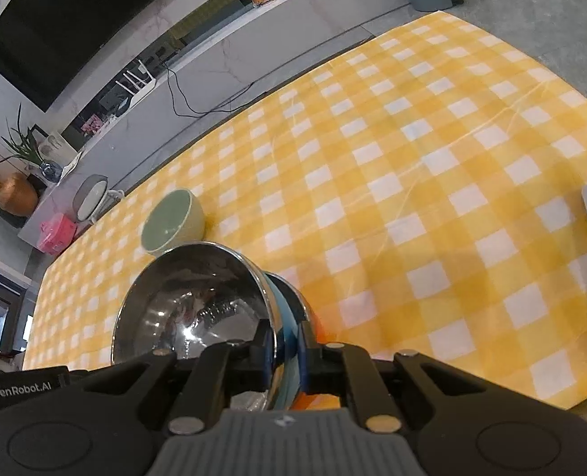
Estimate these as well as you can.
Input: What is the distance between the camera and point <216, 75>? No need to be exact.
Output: 156cm from the camera.
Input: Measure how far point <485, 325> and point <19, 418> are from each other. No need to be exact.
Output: Just about 27cm.
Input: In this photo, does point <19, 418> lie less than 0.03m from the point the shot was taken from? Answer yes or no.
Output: no
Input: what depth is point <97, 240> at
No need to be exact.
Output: I'd say 66cm.
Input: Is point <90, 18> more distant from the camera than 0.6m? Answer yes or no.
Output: yes
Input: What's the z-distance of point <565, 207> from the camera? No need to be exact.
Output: That's 22cm.
